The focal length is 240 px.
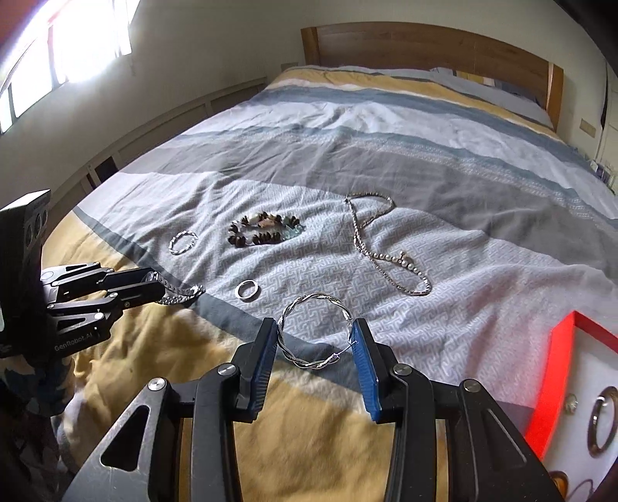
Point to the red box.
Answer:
[556, 370]

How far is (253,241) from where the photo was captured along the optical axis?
0.242 m

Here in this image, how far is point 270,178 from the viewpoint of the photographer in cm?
33.2

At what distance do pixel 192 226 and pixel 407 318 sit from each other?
271 mm

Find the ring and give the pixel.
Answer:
(247, 289)

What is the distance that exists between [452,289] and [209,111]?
5.938 ft

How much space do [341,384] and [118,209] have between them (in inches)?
20.35

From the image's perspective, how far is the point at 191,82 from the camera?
1075 millimetres

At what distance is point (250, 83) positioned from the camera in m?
1.499

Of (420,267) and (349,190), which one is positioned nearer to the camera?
(420,267)

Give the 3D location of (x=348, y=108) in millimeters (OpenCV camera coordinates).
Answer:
(103, -470, 609)

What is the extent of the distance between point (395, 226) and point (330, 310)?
118 millimetres

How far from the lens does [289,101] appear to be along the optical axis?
2.609 feet

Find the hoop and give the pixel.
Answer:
[313, 333]

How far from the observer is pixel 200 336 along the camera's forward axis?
7.03 inches

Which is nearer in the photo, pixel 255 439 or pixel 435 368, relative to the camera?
pixel 255 439

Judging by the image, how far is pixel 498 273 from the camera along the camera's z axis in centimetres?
17.9

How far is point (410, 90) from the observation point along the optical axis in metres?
0.832

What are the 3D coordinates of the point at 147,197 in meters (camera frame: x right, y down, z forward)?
(-0.324, -0.129, 0.367)
